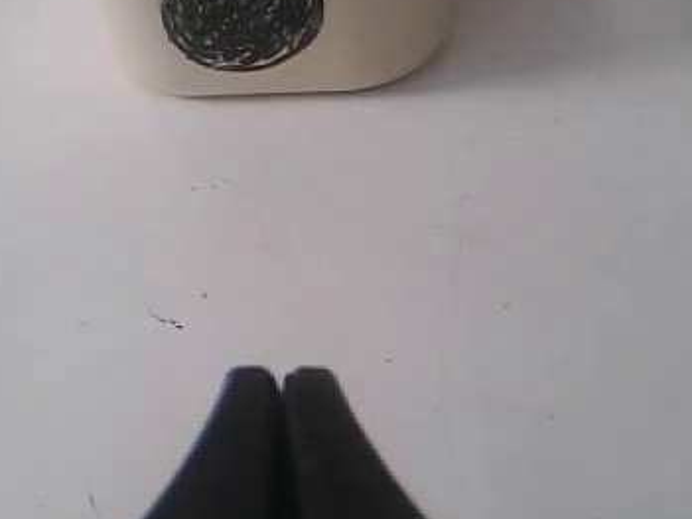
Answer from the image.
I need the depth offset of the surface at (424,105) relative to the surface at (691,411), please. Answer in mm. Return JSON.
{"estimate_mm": 120}
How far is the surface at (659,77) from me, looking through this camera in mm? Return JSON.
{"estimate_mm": 419}
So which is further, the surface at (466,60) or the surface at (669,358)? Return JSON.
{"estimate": "surface at (466,60)"}
